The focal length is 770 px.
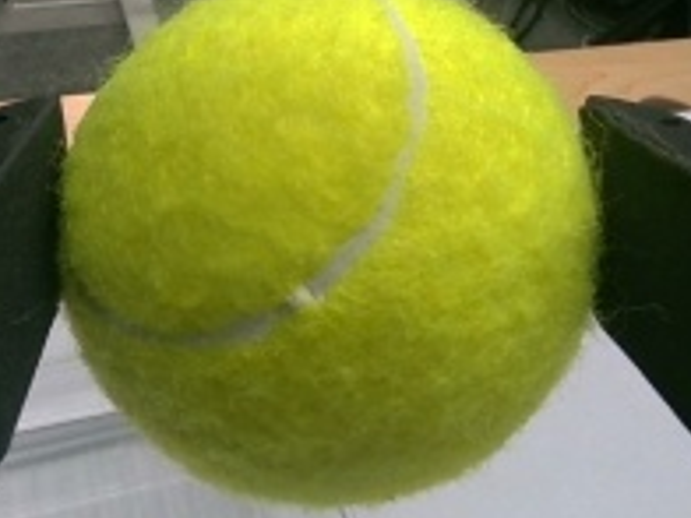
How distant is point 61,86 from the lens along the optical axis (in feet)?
4.842

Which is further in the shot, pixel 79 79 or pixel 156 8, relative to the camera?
pixel 156 8

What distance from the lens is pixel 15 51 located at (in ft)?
5.000

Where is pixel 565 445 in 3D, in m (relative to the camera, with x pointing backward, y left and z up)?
(-0.303, -0.082, -0.070)

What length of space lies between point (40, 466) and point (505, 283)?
0.706 feet

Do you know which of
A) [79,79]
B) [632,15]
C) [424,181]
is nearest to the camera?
[424,181]

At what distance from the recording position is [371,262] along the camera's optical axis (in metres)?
0.082

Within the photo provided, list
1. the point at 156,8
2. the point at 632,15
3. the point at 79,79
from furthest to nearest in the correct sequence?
the point at 156,8
the point at 632,15
the point at 79,79

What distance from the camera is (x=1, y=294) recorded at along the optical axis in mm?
82

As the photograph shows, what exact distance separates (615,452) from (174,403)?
253 millimetres

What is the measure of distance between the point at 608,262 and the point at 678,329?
0.049 ft

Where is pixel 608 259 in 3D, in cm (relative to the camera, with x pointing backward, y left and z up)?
(-10.6, -3.4, 0.0)

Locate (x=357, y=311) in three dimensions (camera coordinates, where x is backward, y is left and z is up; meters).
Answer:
(-0.083, -0.001, -0.006)

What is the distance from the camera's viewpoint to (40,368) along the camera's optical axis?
0.277 m

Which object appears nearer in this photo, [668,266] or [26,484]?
[668,266]

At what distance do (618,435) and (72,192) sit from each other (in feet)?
0.881

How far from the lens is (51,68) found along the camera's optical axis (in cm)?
150.5

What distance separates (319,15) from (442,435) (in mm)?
50

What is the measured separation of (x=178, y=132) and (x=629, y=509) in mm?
259

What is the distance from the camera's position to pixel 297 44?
8.5 cm

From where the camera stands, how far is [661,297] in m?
0.096

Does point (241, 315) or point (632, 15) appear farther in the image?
point (632, 15)

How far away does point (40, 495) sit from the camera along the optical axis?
24.7 cm
